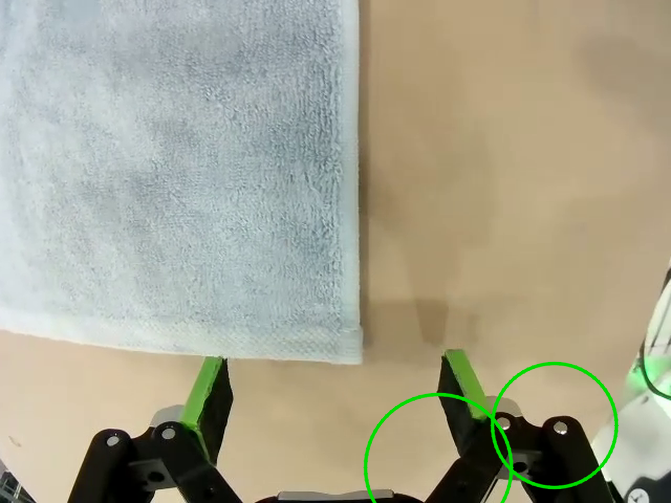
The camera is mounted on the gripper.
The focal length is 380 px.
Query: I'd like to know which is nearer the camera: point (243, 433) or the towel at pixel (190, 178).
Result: The towel at pixel (190, 178)
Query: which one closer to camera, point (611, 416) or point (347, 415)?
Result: Point (347, 415)
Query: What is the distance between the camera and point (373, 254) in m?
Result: 0.139 m
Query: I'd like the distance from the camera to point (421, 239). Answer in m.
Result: 0.135 m
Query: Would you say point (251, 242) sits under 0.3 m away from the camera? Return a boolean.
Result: True
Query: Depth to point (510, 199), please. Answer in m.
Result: 0.126 m
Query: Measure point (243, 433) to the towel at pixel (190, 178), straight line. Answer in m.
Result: 0.135 m
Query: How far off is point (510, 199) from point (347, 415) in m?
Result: 0.122 m
